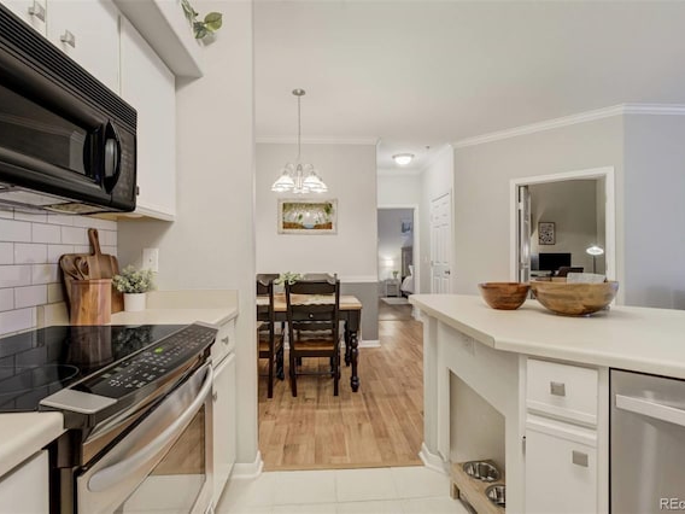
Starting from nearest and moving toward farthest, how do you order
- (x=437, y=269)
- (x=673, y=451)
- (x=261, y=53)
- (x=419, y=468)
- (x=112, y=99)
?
1. (x=673, y=451)
2. (x=112, y=99)
3. (x=419, y=468)
4. (x=261, y=53)
5. (x=437, y=269)

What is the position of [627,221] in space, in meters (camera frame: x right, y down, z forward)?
(2.92, -0.36, 3.67)

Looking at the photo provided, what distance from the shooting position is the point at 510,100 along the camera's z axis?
3552 millimetres

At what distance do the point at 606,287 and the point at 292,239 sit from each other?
3843 millimetres

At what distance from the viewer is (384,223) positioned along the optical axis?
10284 millimetres

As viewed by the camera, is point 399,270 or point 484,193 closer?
point 484,193

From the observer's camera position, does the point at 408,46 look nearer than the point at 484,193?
Yes

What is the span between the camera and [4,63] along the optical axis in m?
0.76

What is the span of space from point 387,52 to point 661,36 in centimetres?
191

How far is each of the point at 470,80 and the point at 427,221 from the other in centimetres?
340

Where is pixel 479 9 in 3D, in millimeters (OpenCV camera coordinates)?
(835, -1508, 2211)

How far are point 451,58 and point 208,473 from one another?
3017 mm

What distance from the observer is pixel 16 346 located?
1.07 meters

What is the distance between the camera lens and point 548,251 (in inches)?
261

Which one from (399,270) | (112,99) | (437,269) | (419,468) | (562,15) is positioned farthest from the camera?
(399,270)

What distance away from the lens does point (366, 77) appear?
309cm

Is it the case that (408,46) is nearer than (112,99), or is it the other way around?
(112,99)

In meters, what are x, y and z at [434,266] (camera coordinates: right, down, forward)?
(1.52, 0.15, 5.97)

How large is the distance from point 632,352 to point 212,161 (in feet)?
6.08

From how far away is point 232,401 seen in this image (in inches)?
69.9

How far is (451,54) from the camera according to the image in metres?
2.72

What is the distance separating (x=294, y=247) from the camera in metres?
4.76

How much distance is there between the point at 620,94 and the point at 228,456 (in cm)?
435
